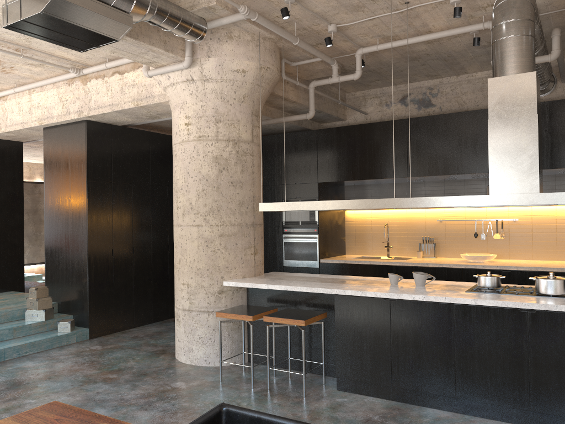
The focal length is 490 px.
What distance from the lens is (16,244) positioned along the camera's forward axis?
839 cm

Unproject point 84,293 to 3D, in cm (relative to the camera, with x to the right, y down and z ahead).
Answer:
(-273, 113, 675)

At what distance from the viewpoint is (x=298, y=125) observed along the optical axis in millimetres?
8220

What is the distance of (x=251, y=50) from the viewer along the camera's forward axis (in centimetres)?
536

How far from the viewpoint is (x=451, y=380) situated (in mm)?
4032

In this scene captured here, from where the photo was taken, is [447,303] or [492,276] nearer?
[447,303]

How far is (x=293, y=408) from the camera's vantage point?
4171mm

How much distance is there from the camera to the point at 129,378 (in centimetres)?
504

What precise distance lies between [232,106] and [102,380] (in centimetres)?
320

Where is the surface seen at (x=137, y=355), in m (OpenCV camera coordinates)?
(-1.74, 1.73, 5.87)

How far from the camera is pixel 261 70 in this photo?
216 inches

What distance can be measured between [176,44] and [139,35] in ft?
1.63

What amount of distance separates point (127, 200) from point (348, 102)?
162 inches

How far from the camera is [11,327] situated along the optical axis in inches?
242

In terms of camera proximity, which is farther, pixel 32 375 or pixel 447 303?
pixel 32 375

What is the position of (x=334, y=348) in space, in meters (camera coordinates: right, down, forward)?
(0.52, 1.39, 4.96)

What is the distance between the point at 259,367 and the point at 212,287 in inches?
39.9

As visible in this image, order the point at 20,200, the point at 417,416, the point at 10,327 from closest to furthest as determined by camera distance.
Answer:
1. the point at 417,416
2. the point at 10,327
3. the point at 20,200

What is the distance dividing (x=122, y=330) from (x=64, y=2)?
16.6ft

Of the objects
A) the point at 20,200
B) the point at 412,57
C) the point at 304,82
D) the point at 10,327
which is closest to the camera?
the point at 10,327

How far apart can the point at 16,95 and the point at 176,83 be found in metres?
3.44

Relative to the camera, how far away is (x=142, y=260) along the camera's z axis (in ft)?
24.7
